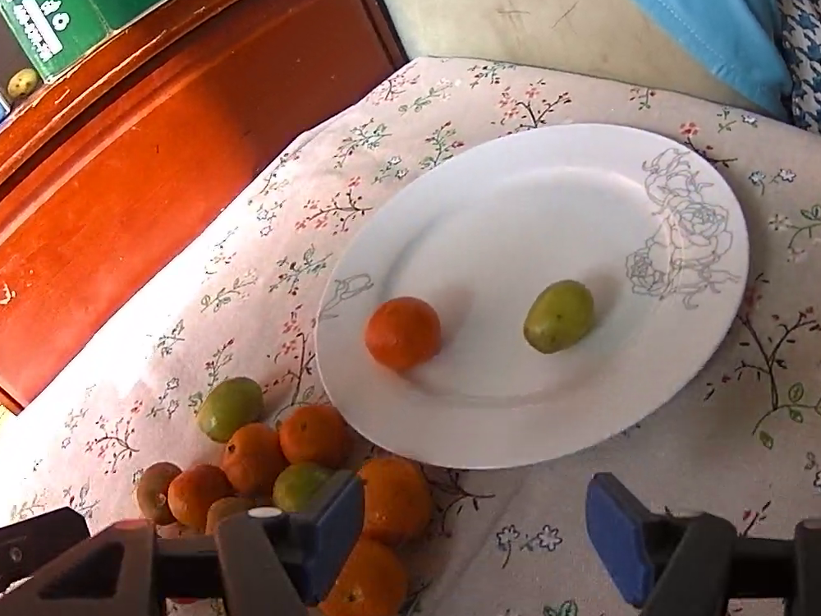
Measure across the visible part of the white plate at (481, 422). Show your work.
Actual size ≈ 19.9 cm
Edges: (324, 388), (741, 205)
Size in pixels = √((741 - 324)² + (388 - 205)²) = 455 px
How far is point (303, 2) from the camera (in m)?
0.417
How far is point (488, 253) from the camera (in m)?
0.297
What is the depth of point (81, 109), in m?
0.332
